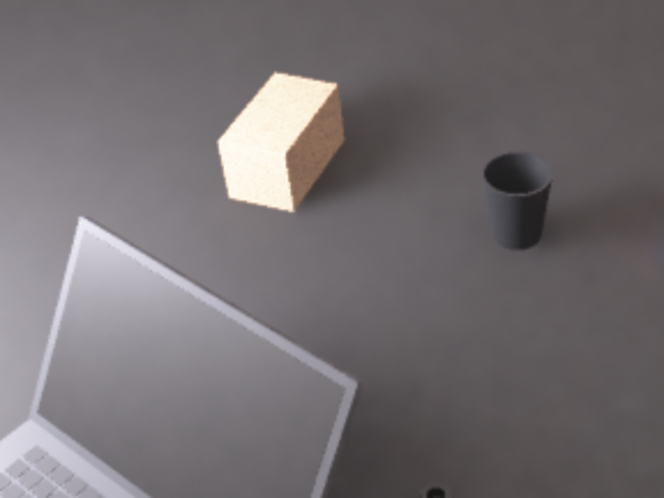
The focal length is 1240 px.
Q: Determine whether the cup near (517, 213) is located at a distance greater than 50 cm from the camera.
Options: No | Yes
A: Yes
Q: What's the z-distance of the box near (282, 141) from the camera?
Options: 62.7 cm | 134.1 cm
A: 134.1 cm
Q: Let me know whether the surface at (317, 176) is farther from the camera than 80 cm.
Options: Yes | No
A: Yes
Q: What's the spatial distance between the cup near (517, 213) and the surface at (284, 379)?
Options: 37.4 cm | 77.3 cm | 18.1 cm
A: 37.4 cm
